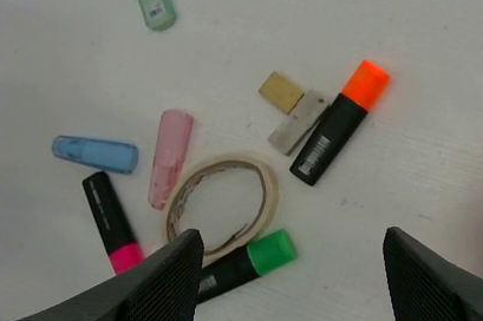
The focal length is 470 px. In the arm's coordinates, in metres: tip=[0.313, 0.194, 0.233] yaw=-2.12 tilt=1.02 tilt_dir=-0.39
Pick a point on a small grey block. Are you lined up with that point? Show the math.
Small grey block: at (305, 116)
Where the gripper would land if it went straight down: (367, 226)
Gap right in the picture ~ -0.046 m
Gap up in the picture ~ 0.086 m
Picture right, in the arm's axes = (cos(yaw), sin(yaw)) = (cos(-2.12), sin(-2.12)) = (-0.522, -0.853)
Picture up, in the arm's axes = (-sin(yaw), cos(yaw)) = (0.853, -0.522)
Move = gap right * picture right + gap up * picture up = -0.046 * (-0.522, -0.853) + 0.086 * (0.853, -0.522) = (0.097, -0.006) m
Target = tip + move = (0.313, 0.194) + (0.097, -0.006) = (0.410, 0.188) m
Length of the move = sqrt(0.097**2 + (-0.006)**2) = 0.097 m
Lined up (within 0.02 m)? 0.097 >= 0.02, so no
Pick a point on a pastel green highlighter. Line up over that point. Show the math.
Pastel green highlighter: at (158, 10)
Where the gripper would land if it went straight down: (367, 226)
Gap right in the picture ~ -0.177 m
Gap up in the picture ~ 0.187 m
Picture right, in the arm's axes = (cos(yaw), sin(yaw)) = (cos(-2.12), sin(-2.12)) = (-0.522, -0.853)
Picture up, in the arm's axes = (-sin(yaw), cos(yaw)) = (0.853, -0.522)
Move = gap right * picture right + gap up * picture up = -0.177 * (-0.522, -0.853) + 0.187 * (0.853, -0.522) = (0.252, 0.053) m
Target = tip + move = (0.313, 0.194) + (0.252, 0.053) = (0.565, 0.247) m
Length of the move = sqrt(0.252**2 + 0.053**2) = 0.258 m
Lined up before the move (within 0.02 m)? 0.258 >= 0.02, so no
